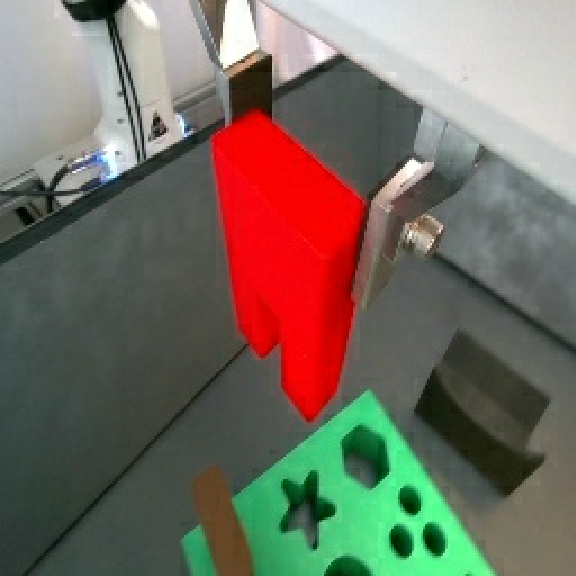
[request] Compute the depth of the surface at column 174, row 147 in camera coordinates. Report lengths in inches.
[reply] 18.0
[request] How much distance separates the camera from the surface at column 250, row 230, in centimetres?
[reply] 13.9
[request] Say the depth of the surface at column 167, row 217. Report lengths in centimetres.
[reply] 43.6
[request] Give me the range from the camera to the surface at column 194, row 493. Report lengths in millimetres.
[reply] 246
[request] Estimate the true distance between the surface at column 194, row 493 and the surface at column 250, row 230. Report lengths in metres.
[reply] 0.172
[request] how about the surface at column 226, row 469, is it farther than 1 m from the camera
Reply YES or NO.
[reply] NO
